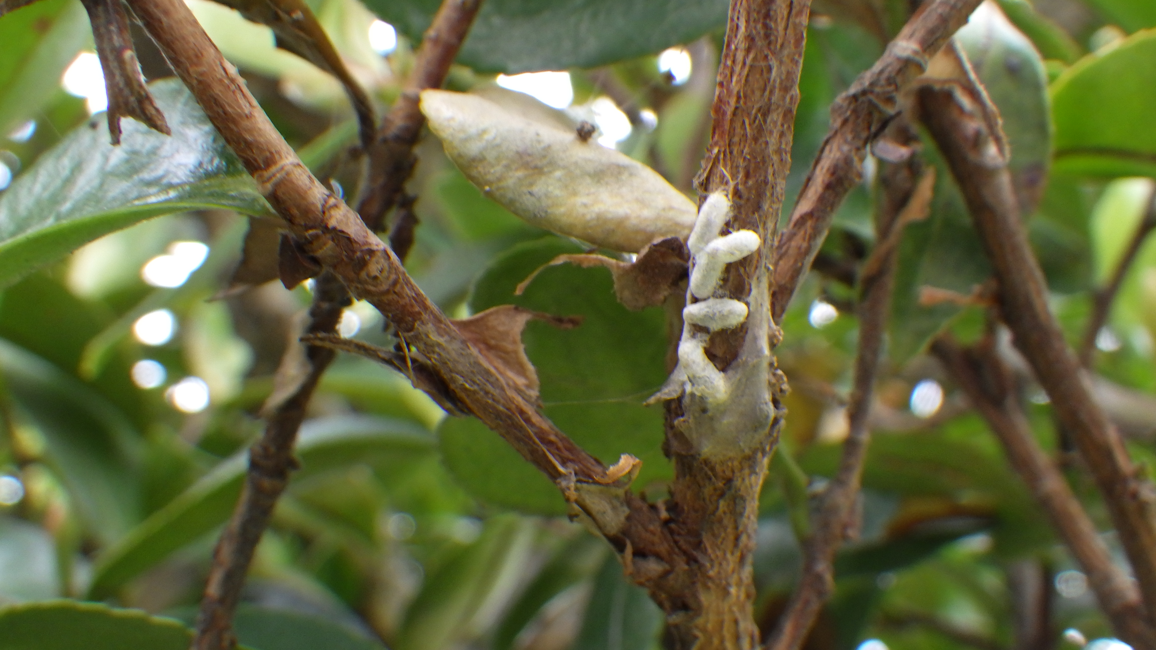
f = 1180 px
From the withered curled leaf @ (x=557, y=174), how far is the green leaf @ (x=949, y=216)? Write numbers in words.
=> seven centimetres
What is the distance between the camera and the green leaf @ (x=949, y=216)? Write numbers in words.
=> fifteen centimetres
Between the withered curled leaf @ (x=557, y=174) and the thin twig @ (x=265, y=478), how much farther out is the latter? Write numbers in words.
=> two centimetres
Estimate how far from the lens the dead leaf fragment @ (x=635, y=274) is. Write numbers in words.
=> ten centimetres
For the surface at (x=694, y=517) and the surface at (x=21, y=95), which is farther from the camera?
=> the surface at (x=21, y=95)
